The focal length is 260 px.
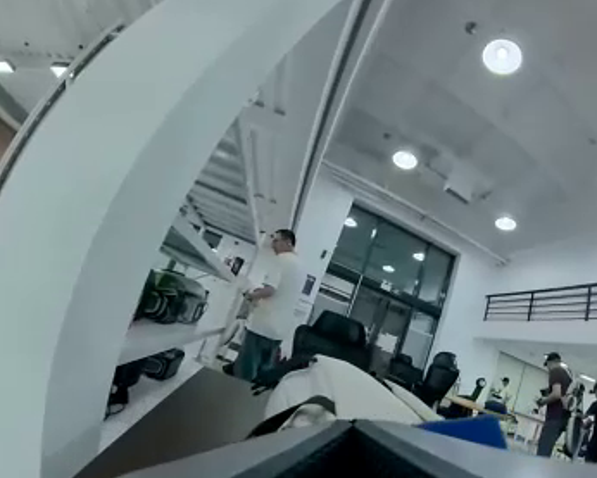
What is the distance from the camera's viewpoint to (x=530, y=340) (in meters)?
4.00

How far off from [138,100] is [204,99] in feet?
0.39

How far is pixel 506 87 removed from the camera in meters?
3.52

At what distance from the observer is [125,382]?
1100 millimetres

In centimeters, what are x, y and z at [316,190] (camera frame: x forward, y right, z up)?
(635.6, 41.8, 116.9)

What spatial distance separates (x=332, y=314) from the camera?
1.57 meters

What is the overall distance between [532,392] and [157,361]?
8.60 m

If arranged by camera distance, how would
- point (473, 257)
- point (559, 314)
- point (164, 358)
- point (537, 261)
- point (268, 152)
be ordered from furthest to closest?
point (473, 257) → point (537, 261) → point (559, 314) → point (268, 152) → point (164, 358)

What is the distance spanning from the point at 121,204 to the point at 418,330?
271.60 inches

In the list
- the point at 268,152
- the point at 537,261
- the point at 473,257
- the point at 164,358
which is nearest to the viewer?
the point at 164,358

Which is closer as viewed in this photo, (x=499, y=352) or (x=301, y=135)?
(x=301, y=135)

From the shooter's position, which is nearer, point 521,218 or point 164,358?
point 164,358

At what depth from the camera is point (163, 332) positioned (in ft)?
3.73

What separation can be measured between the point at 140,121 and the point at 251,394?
0.65 meters

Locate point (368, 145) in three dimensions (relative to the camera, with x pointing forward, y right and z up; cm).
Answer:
(639.0, 167.5, 238.7)

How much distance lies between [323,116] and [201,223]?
1.45 metres

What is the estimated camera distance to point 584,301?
10.597 ft

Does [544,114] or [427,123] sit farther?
[427,123]

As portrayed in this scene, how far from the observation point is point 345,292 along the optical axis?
236.42 inches

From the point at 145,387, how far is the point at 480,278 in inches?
303.75

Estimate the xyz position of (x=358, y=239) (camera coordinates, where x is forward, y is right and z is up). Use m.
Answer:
(6.456, 1.478, 0.026)

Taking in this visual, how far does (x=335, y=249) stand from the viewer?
629.0 cm

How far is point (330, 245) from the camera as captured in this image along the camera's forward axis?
5990 millimetres
